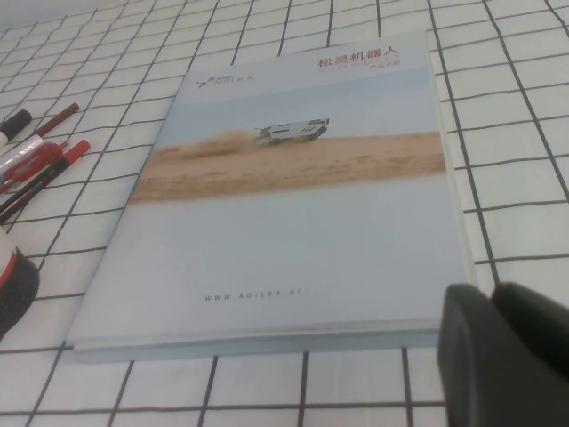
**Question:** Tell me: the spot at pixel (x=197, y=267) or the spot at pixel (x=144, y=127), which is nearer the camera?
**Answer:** Looking at the spot at pixel (x=197, y=267) and the spot at pixel (x=144, y=127), what sits nearer the lens is the spot at pixel (x=197, y=267).

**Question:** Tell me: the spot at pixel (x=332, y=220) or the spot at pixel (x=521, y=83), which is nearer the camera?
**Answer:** Looking at the spot at pixel (x=332, y=220) and the spot at pixel (x=521, y=83), what sits nearer the lens is the spot at pixel (x=332, y=220).

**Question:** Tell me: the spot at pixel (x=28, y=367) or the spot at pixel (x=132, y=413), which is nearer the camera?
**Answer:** Looking at the spot at pixel (x=28, y=367) and the spot at pixel (x=132, y=413), what sits nearer the lens is the spot at pixel (x=132, y=413).

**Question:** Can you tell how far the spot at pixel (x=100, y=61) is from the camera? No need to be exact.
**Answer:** Judging by eye, the spot at pixel (x=100, y=61) is 0.63 m from the camera.

